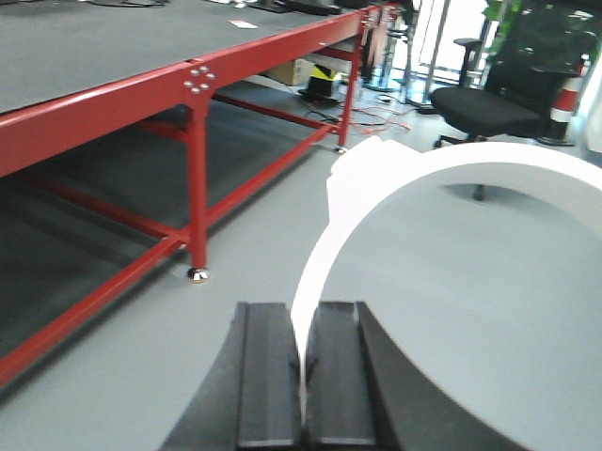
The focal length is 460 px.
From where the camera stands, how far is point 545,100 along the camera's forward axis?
2460 mm

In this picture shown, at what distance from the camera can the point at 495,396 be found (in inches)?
48.62

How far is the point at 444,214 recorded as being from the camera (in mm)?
2063

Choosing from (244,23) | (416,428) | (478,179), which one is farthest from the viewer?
(244,23)

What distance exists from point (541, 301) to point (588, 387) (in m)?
0.35

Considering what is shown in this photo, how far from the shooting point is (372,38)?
263.7 centimetres

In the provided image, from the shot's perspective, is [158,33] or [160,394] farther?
[158,33]

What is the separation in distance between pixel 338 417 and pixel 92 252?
1.90m

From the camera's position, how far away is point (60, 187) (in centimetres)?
208.5

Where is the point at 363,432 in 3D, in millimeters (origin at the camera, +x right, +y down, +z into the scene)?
(10, 37, 78)

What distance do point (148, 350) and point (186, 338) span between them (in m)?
0.12

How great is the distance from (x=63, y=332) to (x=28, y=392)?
0.18 metres

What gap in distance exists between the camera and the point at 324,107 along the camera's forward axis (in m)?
3.57

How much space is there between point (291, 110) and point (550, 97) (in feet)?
5.67

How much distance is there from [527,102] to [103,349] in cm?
248.8

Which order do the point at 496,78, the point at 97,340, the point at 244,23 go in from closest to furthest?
the point at 97,340 → the point at 244,23 → the point at 496,78

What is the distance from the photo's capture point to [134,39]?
4.802 feet

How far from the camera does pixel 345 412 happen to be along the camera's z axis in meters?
0.08

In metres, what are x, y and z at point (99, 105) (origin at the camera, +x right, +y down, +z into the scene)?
(-0.458, -0.239, 1.060)

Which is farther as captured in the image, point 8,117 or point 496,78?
point 496,78

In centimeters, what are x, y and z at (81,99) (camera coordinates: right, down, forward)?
(-47.7, -24.2, 101.5)

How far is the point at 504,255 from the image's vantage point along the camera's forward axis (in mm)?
1837

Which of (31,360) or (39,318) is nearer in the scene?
(31,360)
